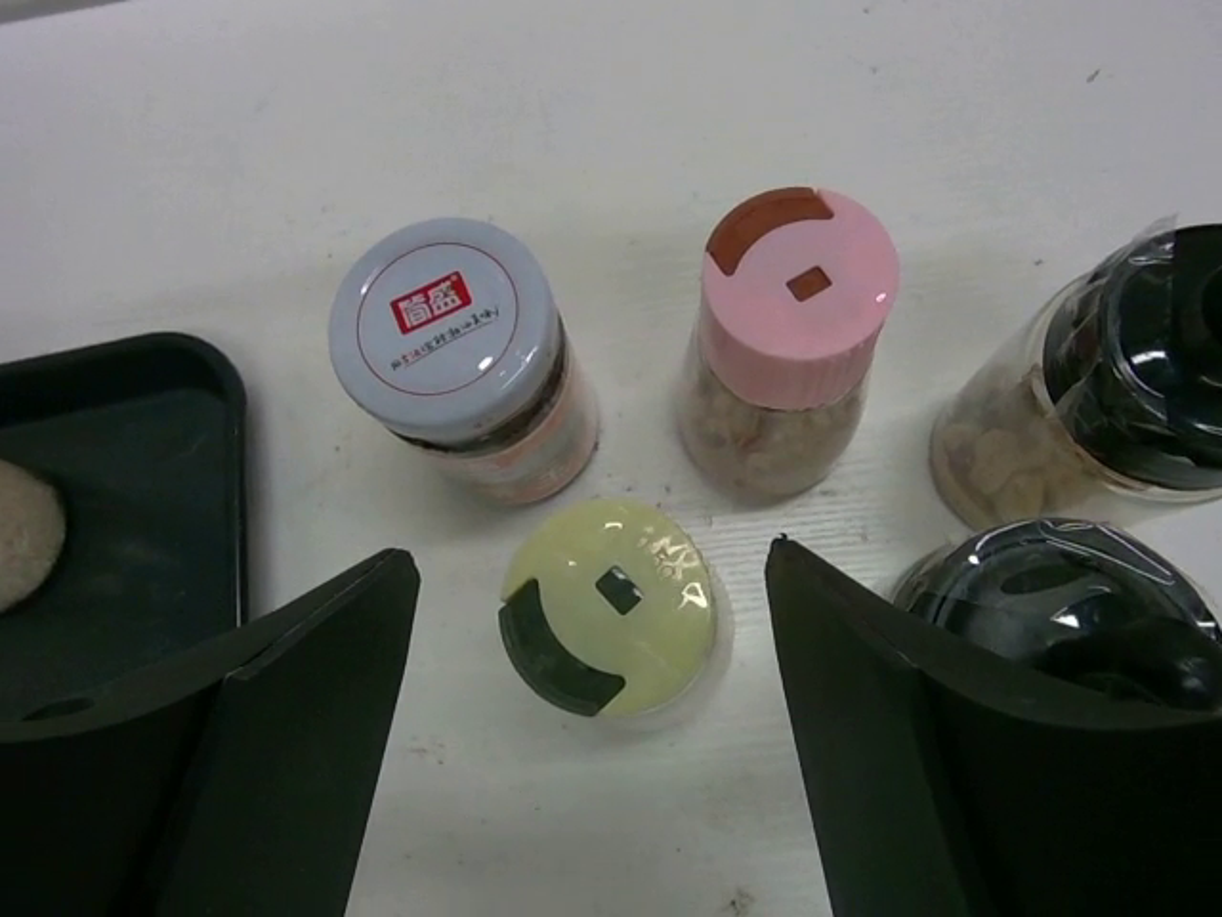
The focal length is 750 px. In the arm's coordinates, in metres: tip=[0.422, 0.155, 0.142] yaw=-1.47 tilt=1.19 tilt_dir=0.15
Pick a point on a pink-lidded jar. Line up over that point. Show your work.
Pink-lidded jar: pixel (799, 277)
Spot straight below the gripper: (599, 574)
Offset right in the image ≈ 0.048 m
Offset up in the image ≈ 0.068 m
Image right, in the arm's axes = (cos(yaw), sin(yaw)) = (cos(-1.47), sin(-1.47)) = (0.101, -0.995)
Image up, in the arm's axes = (-sin(yaw), cos(yaw)) = (0.995, 0.101)
Move = offset right × image right + offset up × image up = 0.048 × (0.101, -0.995) + 0.068 × (0.995, 0.101) = (0.073, -0.041) m
Goal = tip + move = (0.422, 0.155) + (0.073, -0.041) = (0.495, 0.114) m
Distance to move = √(0.073² + (-0.041)²) = 0.084 m
Lined up already (within 0.02 m)? 0.084 ≥ 0.02, so no
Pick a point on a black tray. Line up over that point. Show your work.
Black tray: pixel (134, 425)
Spot straight below the gripper: (599, 574)
Offset right in the image ≈ -0.210 m
Offset up in the image ≈ 0.085 m
Image right, in the arm's axes = (cos(yaw), sin(yaw)) = (cos(-1.47), sin(-1.47)) = (0.101, -0.995)
Image up, in the arm's axes = (-sin(yaw), cos(yaw)) = (0.995, 0.101)
Move = offset right × image right + offset up × image up = -0.210 × (0.101, -0.995) + 0.085 × (0.995, 0.101) = (0.063, 0.218) m
Goal = tip + move = (0.422, 0.155) + (0.063, 0.218) = (0.485, 0.373) m
Distance to move = √(0.063² + 0.218²) = 0.227 m
Lined up already (within 0.02 m)? 0.227 ≥ 0.02, so no
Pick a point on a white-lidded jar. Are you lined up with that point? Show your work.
White-lidded jar: pixel (451, 348)
Spot straight below the gripper: (599, 574)
Offset right in the image ≈ -0.040 m
Offset up in the image ≈ 0.061 m
Image right, in the arm's axes = (cos(yaw), sin(yaw)) = (cos(-1.47), sin(-1.47)) = (0.101, -0.995)
Image up, in the arm's axes = (-sin(yaw), cos(yaw)) = (0.995, 0.101)
Move = offset right × image right + offset up × image up = -0.040 × (0.101, -0.995) + 0.061 × (0.995, 0.101) = (0.057, 0.046) m
Goal = tip + move = (0.422, 0.155) + (0.057, 0.046) = (0.479, 0.201) m
Distance to move = √(0.057² + 0.046²) = 0.073 m
Lined up (within 0.02 m)? 0.073 ≥ 0.02, so no
